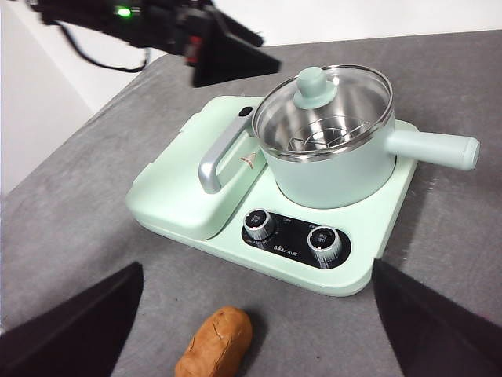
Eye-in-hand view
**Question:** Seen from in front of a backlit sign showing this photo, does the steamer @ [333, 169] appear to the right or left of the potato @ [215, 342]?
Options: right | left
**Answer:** right

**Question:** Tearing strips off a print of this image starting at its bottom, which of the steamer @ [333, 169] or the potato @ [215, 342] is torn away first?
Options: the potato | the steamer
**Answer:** the potato

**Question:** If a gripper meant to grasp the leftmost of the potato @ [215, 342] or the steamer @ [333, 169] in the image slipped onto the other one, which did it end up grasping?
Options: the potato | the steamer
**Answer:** the steamer

